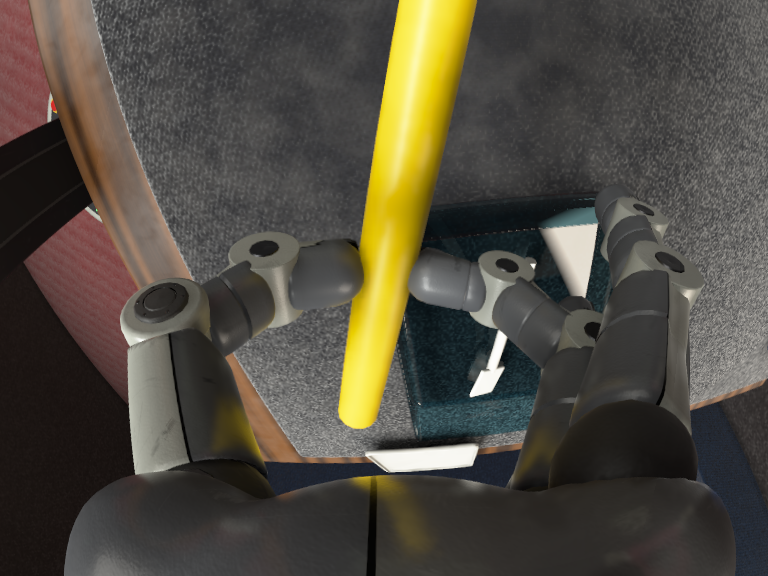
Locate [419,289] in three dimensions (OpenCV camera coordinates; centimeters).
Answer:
(1.3, 0.1, 13.4)

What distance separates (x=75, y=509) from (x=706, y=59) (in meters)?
2.654

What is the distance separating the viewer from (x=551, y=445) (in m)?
0.074

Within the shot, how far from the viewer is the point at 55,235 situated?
1.189 m

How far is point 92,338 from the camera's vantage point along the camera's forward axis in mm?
1572

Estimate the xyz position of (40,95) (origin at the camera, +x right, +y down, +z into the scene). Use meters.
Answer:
(-1.239, -0.694, 0.825)

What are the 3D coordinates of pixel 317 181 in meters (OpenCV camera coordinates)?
(-0.059, -0.094, 0.322)

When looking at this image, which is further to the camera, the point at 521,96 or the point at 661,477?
the point at 521,96

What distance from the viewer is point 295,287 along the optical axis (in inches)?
4.91

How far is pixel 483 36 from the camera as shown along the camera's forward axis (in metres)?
0.240

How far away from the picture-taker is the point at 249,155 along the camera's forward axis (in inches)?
12.07

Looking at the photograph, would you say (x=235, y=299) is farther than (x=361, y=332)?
No

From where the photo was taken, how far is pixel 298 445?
0.607 m

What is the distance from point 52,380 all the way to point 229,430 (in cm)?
220.0

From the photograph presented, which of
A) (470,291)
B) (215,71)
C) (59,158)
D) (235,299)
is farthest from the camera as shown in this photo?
(59,158)

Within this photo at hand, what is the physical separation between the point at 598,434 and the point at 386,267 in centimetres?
9.4

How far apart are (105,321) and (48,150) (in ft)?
4.069

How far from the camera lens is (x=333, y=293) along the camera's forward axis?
5.09 inches

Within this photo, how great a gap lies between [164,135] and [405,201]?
299 mm

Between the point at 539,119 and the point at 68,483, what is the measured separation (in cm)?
240.1

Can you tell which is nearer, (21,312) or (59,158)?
(59,158)

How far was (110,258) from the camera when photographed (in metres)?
1.257

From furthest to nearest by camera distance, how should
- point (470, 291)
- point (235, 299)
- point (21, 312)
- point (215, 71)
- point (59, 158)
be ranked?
point (21, 312) → point (59, 158) → point (215, 71) → point (470, 291) → point (235, 299)
